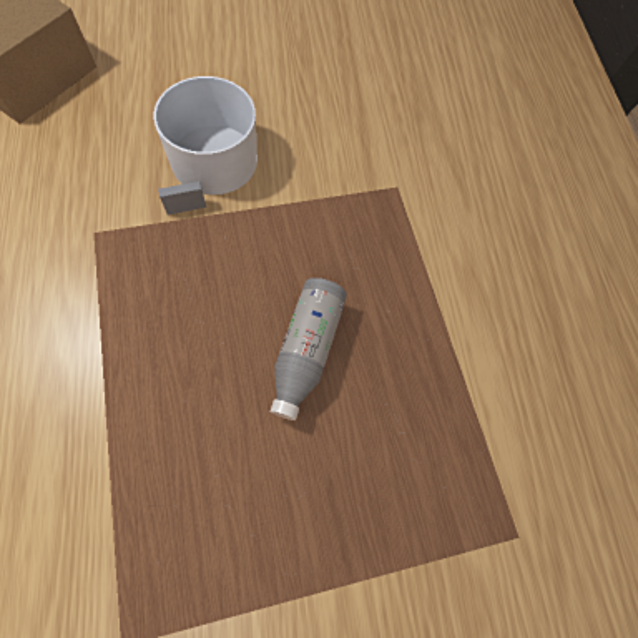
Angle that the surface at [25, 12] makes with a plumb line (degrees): 90
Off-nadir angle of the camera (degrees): 21
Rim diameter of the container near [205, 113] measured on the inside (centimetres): 12.1
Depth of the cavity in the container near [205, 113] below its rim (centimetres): 8.1
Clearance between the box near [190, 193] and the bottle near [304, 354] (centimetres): 18.3
